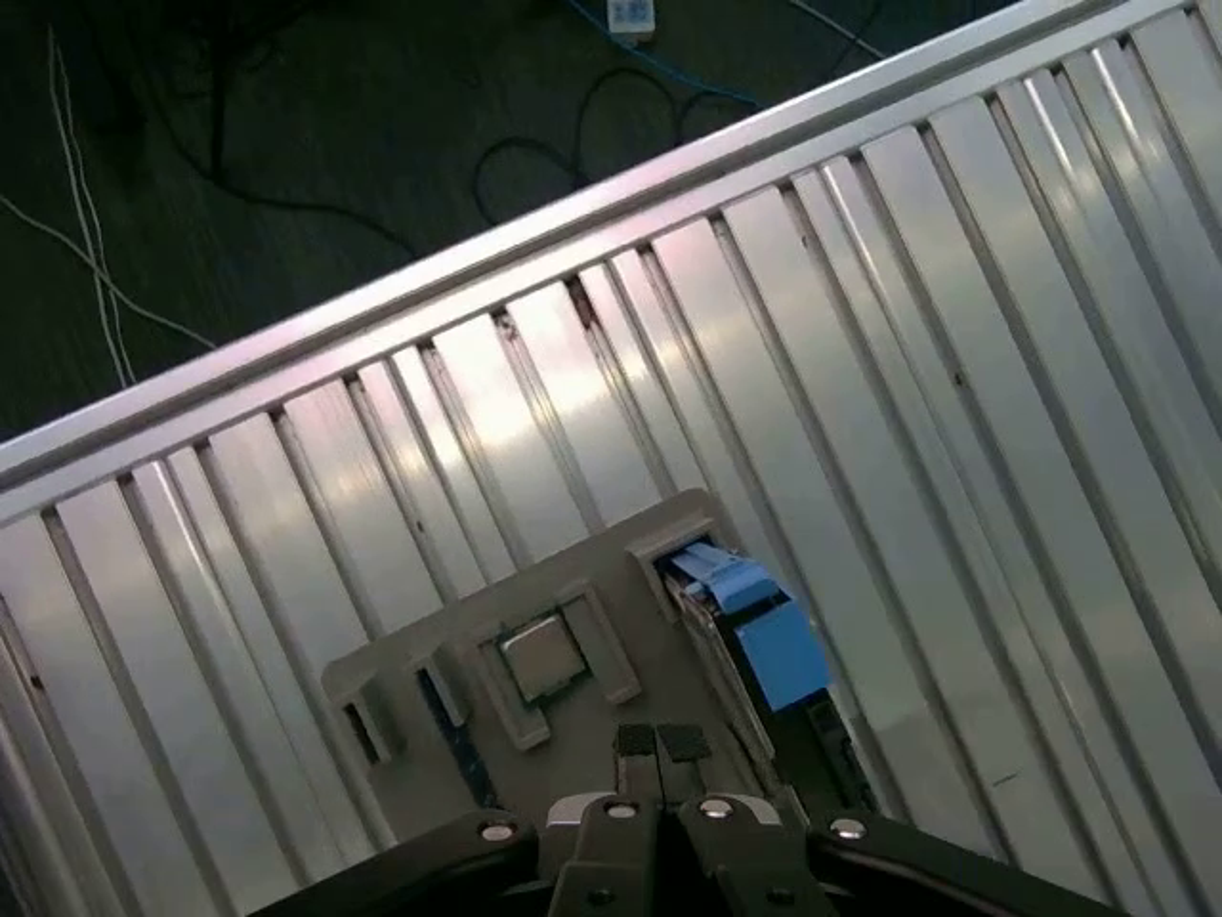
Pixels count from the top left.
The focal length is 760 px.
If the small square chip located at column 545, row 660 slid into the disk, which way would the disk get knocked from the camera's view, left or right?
right

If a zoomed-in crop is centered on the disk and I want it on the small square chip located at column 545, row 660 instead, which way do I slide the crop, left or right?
left

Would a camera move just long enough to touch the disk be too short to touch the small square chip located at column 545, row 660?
yes

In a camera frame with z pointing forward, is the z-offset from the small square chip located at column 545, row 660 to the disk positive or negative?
negative

